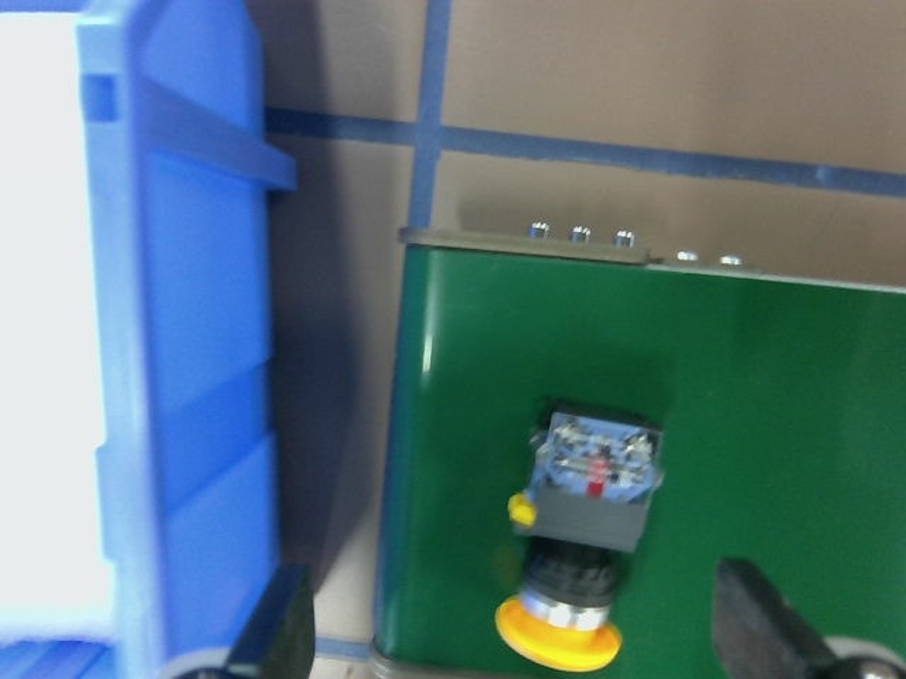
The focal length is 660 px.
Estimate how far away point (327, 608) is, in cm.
31.8
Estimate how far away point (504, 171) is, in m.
0.281
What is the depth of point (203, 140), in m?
0.198
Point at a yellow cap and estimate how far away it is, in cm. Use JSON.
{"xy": [552, 647], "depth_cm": 22.6}
